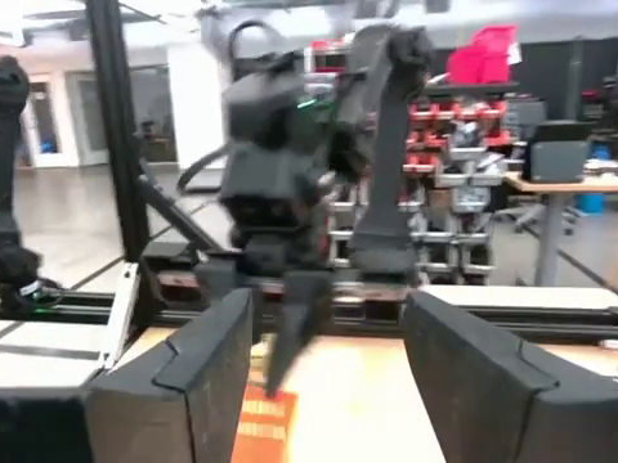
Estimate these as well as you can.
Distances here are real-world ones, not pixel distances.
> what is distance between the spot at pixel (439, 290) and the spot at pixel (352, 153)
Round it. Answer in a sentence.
The 3D distance between the spot at pixel (439, 290) and the spot at pixel (352, 153) comes to 43 cm.
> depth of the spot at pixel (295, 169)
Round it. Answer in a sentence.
The estimated depth of the spot at pixel (295, 169) from the camera is 26 cm.
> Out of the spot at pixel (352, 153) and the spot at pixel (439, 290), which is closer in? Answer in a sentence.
Of the spot at pixel (352, 153) and the spot at pixel (439, 290), the one in front from the camera's view is the spot at pixel (352, 153).
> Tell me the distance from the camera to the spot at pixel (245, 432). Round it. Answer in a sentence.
In this image, the depth of the spot at pixel (245, 432) is roughly 35 cm.
